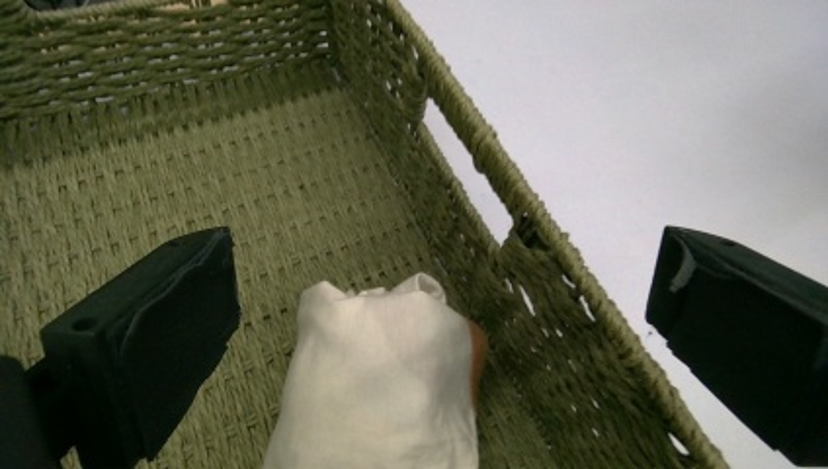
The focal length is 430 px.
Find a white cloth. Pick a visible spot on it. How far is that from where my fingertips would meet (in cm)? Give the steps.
Where the fingertips would meet: pixel (450, 262), depth ≈ 11.4 cm
White cloth: pixel (377, 409), depth ≈ 16.2 cm
Forward = object depth − fingertip depth = 16.2 − 11.4 = 4.8 cm
Right of the fingertips ≈ -2.3 cm
Down from the fingertips ≈ 5.9 cm
Distance = √(forward² + right² + down²) = √(4.8² + (-2.3)² + 5.9²) = 7.9 cm
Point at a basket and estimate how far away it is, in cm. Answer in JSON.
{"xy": [200, 116], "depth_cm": 29.3}
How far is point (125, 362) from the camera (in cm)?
5.8
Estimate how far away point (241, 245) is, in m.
0.25
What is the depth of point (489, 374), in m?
0.23
